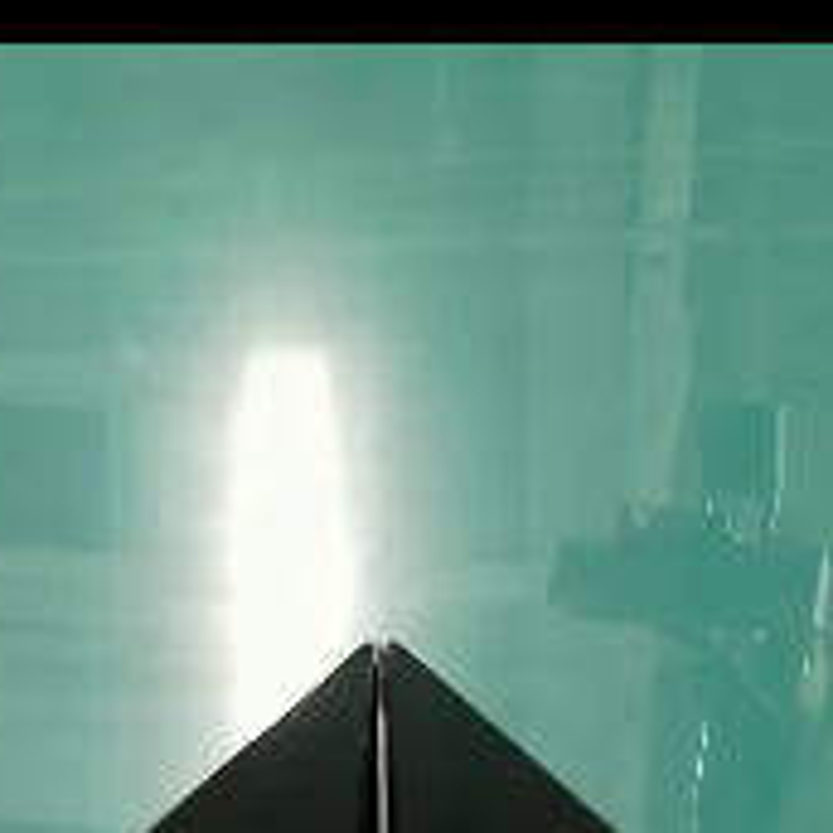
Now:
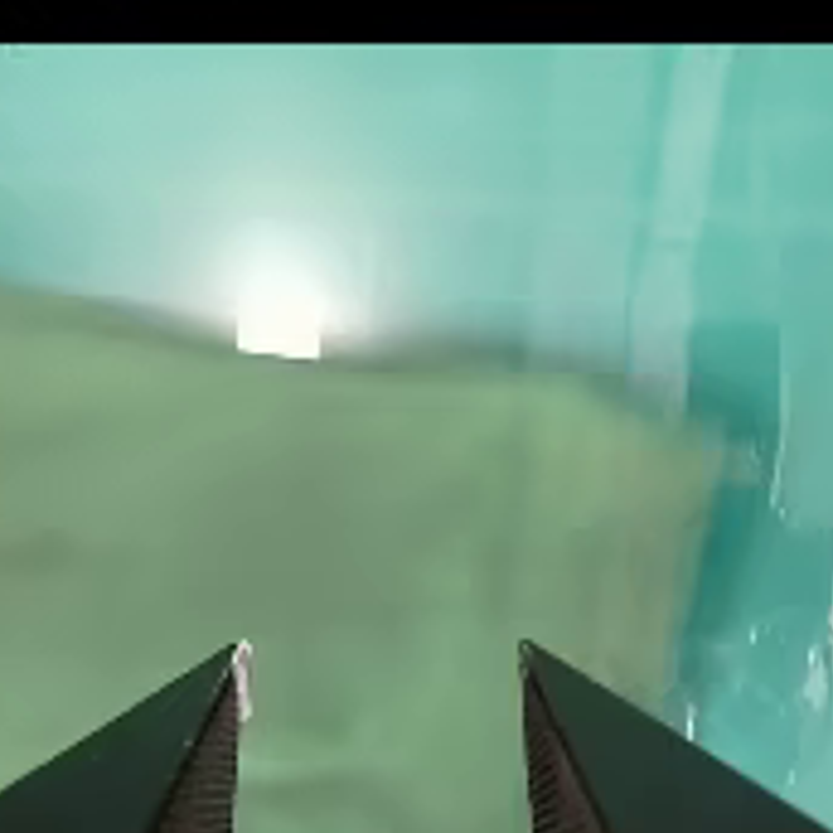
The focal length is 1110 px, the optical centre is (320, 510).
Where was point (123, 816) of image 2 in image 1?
on the gripper
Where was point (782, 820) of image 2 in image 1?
on the gripper
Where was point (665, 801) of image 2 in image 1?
on the gripper
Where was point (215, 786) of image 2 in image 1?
on the gripper
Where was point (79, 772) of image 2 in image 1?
on the gripper
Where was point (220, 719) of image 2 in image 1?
on the gripper
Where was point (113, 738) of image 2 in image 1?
on the gripper
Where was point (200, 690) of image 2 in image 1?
on the gripper
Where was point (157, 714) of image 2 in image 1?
on the gripper
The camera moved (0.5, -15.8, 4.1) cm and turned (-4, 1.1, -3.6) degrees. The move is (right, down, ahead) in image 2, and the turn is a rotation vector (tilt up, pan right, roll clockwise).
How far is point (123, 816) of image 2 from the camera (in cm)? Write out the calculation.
Same point in image 1: it moves with the camera, so can't triangulate
Depth ≈ 11.3 cm
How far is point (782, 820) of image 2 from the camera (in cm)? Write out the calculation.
Same point in image 1: it moves with the camera, so can't triangulate
Depth ≈ 10.8 cm
